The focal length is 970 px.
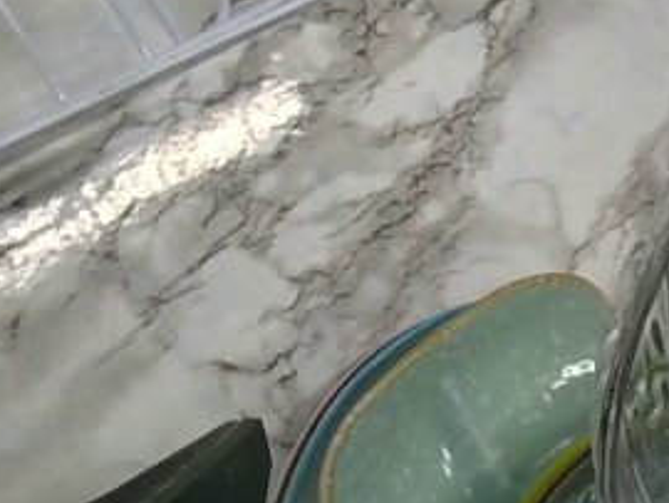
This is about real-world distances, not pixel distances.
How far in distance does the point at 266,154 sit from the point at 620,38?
0.191 metres

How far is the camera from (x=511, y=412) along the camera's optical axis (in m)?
0.313

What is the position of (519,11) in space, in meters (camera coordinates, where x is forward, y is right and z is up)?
(0.413, 0.079, 0.102)

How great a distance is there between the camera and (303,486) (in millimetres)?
296

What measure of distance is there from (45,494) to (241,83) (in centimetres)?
14.7

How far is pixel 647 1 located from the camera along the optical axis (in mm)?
452

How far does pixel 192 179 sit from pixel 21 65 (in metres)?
0.059

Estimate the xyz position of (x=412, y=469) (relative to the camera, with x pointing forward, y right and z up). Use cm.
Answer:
(28.8, 2.3, -6.5)

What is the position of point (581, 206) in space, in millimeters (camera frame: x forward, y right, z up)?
(408, 106, 20)

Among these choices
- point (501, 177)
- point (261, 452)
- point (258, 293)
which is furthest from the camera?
point (501, 177)

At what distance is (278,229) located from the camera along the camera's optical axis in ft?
1.123

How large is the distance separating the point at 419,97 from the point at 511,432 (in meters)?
0.139

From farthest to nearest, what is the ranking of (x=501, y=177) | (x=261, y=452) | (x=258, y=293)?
(x=501, y=177) > (x=258, y=293) > (x=261, y=452)

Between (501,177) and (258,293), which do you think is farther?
(501,177)

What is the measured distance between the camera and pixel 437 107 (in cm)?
38.3

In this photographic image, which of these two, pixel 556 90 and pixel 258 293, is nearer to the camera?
pixel 258 293

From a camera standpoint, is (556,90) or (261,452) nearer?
(261,452)

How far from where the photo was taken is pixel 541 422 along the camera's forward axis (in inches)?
12.46

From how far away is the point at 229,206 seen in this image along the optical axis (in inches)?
13.23

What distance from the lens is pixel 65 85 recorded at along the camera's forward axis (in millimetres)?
320

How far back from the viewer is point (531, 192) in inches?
15.64

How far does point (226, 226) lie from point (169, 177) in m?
0.024

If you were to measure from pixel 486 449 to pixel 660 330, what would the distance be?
0.168 metres
